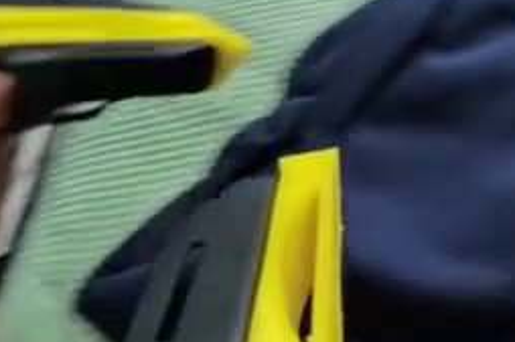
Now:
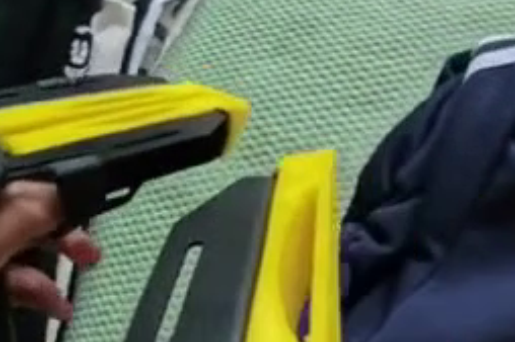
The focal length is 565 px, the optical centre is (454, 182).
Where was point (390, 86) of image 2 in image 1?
out of view
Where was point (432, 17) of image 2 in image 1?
out of view
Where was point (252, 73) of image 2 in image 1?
out of view
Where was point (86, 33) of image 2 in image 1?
out of view
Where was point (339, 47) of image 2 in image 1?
out of view
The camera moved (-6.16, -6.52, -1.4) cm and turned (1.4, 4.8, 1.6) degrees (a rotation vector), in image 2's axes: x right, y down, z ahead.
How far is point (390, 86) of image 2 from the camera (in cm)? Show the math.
In image 1: out of view, so can't triangulate
Estimated depth ~ 38.5 cm
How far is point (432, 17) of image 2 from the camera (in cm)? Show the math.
In image 1: out of view, so can't triangulate
Estimated depth ~ 41.3 cm
